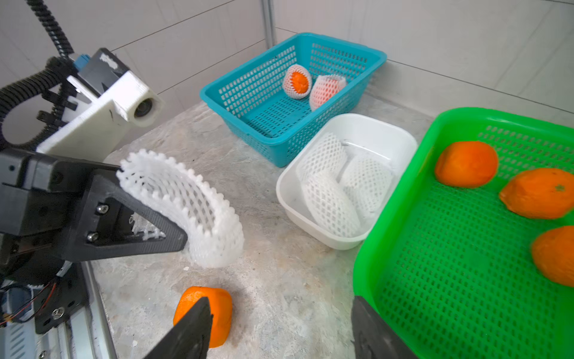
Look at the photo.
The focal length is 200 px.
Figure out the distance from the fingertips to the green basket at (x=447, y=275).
~31.0 cm
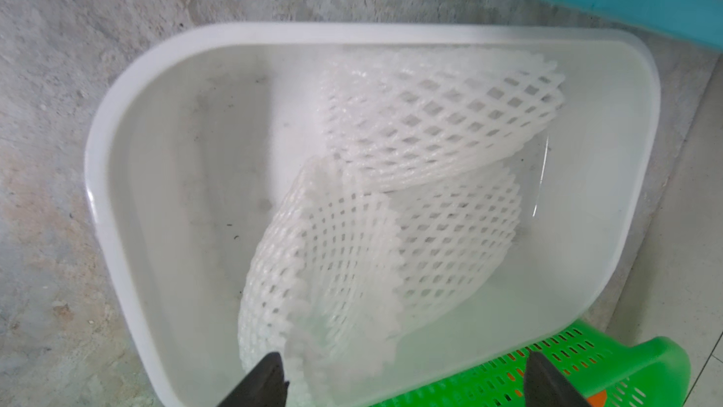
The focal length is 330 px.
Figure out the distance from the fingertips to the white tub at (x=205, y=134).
~13.3 cm
